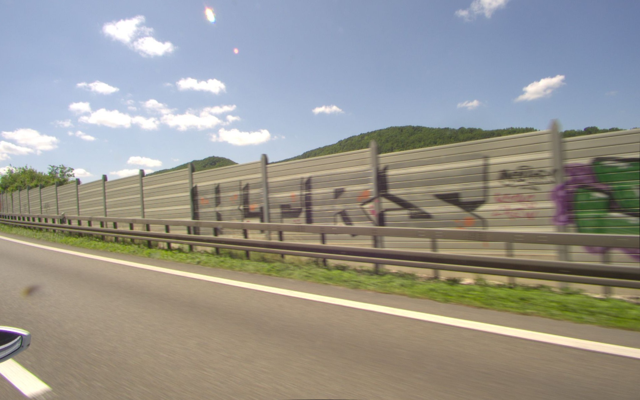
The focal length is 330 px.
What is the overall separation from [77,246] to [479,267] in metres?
14.9

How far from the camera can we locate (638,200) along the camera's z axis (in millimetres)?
6075

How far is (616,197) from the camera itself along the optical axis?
6.26 m

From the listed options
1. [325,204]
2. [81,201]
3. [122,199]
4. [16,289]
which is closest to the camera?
[16,289]

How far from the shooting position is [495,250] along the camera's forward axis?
7358 millimetres

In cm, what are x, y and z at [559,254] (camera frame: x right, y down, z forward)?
(490, 95, 670)

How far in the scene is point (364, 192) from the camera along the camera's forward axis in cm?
903

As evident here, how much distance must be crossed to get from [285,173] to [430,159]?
4.58m

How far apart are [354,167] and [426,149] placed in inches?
79.3

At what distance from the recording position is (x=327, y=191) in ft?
31.8

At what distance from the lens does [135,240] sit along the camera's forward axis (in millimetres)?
13600

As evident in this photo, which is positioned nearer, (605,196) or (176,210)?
(605,196)

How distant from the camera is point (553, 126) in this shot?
6689mm

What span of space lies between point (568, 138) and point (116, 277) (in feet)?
33.3

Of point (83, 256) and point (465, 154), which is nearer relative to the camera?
point (465, 154)

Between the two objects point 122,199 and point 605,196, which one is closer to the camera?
point 605,196

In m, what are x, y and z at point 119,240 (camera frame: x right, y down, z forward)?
(-8.60, 1.40, 14.01)

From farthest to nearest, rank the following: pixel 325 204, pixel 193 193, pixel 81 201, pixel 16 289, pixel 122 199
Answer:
pixel 81 201, pixel 122 199, pixel 193 193, pixel 325 204, pixel 16 289

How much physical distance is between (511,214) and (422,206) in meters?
1.94

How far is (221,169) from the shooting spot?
483 inches

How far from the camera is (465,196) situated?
7666mm

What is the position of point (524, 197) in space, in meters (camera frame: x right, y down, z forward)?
(4.40, -0.19, 7.05)

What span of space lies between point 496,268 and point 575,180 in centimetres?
271
